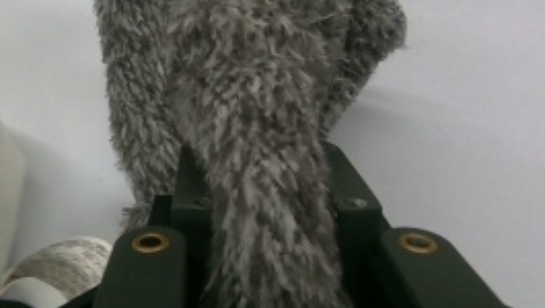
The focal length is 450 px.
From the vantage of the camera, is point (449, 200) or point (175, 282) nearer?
point (175, 282)

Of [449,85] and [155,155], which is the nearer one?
[155,155]

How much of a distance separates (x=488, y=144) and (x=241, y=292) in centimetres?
12.2

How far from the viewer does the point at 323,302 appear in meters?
0.068

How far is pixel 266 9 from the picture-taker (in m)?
0.080

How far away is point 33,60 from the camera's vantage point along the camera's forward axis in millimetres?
197

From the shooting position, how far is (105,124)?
180mm

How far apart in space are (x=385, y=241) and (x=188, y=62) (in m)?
0.047

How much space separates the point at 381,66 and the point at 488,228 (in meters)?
0.067

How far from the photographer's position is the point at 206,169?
82 mm

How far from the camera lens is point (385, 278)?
7.0 cm

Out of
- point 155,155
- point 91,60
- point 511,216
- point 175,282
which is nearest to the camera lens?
point 175,282

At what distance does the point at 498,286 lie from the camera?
0.144 m

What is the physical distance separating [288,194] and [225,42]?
3.0cm

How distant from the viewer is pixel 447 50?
17.2cm

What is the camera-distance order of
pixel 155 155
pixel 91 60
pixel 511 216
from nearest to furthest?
pixel 155 155 → pixel 511 216 → pixel 91 60

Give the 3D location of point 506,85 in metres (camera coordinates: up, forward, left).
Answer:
(0.024, 0.165, -0.081)

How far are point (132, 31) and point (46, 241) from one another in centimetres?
11.1

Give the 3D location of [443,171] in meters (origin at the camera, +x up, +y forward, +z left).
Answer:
(-0.006, 0.158, -0.057)

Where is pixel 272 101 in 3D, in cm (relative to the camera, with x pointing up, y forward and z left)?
(0.9, 7.7, 0.0)

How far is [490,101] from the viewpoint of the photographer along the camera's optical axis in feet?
0.537

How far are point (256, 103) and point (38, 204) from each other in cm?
13.6

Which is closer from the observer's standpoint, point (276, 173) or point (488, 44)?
point (276, 173)
